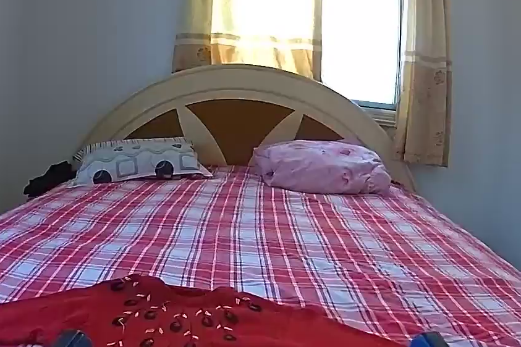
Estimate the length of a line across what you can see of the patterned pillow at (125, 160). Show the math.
Actual size ~ 51.9 cm
Edge pixels: (79, 164), (197, 156)
Size in the image = sqrt((197 - 79)**2 + (164 - 156)**2) = 118 px
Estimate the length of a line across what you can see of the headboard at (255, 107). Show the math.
Actual size ~ 49.6 cm
Edge pixels: (249, 159), (260, 66)
Size in the image = sqrt((260 - 249)**2 + (159 - 66)**2) = 94 px
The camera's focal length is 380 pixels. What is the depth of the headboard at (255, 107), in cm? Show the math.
Depth = focal length * actual size / size in the image = 380 * 49.6 / 94 = 200.5 cm
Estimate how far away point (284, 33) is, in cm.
183.1
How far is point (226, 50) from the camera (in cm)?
185.9
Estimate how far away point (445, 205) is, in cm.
195.6
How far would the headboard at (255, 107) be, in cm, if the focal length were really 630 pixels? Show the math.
Depth = focal length * actual size / size in the image = 630 * 49.6 / 94 = 332.4 cm
